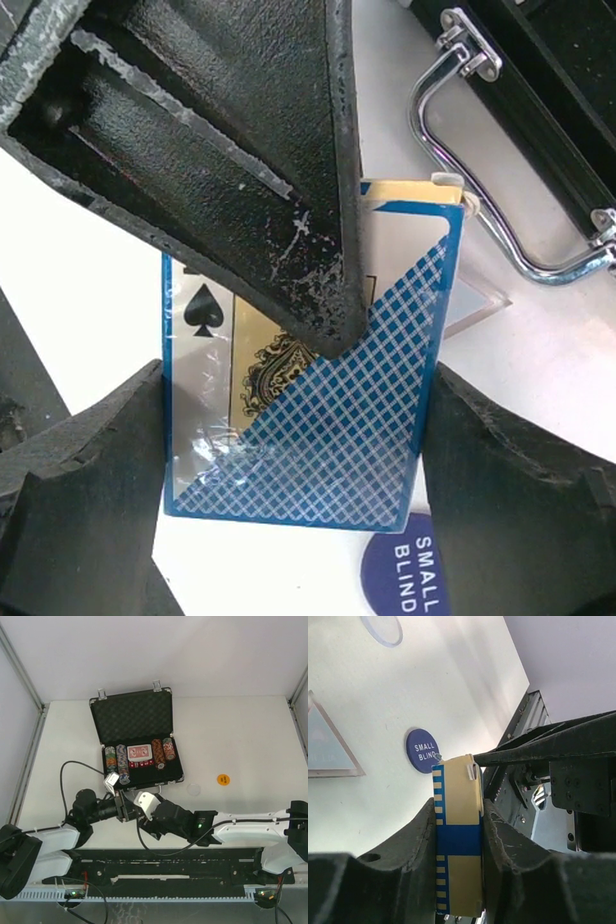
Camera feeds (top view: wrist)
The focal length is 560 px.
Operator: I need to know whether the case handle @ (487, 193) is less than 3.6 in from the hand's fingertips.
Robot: No.
